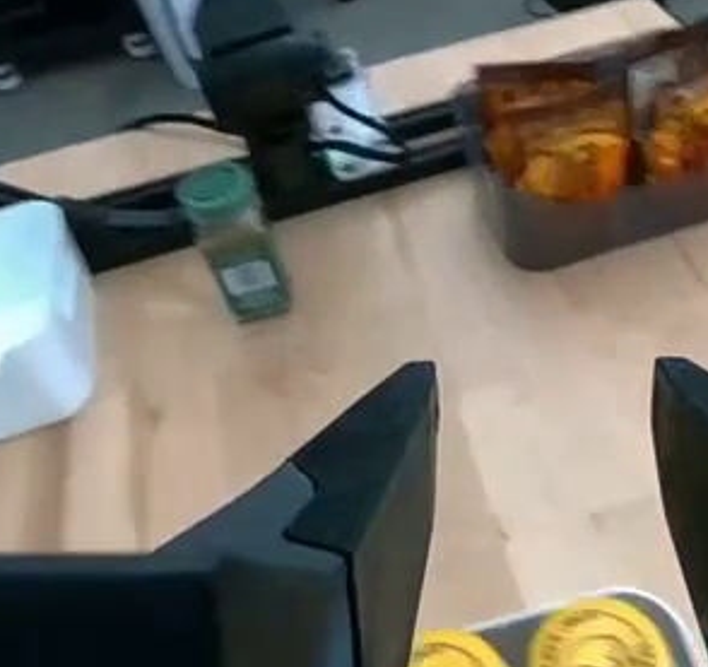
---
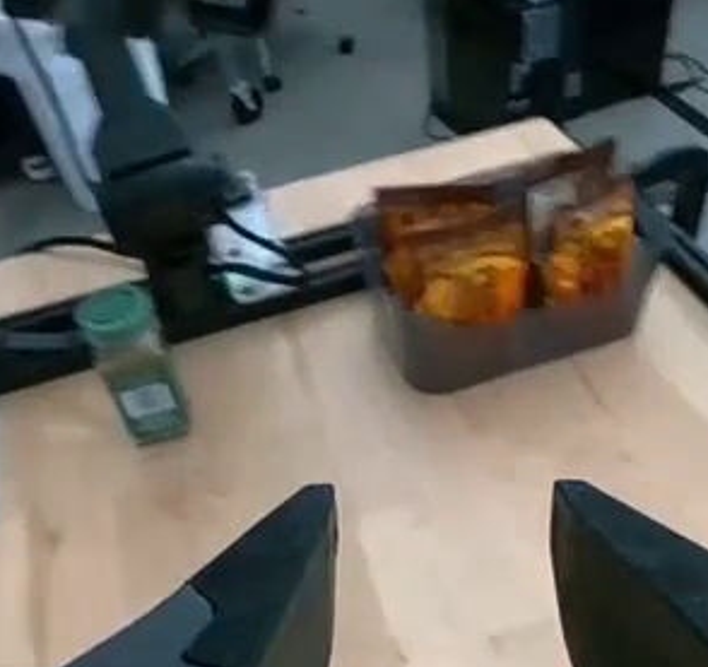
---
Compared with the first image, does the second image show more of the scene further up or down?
Up
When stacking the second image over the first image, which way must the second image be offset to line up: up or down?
Up
